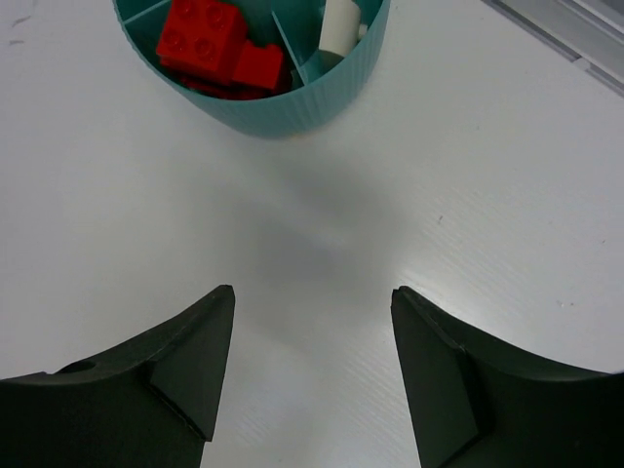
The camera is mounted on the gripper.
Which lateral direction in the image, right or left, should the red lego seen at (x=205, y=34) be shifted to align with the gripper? Right.
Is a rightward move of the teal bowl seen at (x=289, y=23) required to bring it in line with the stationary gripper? Yep.
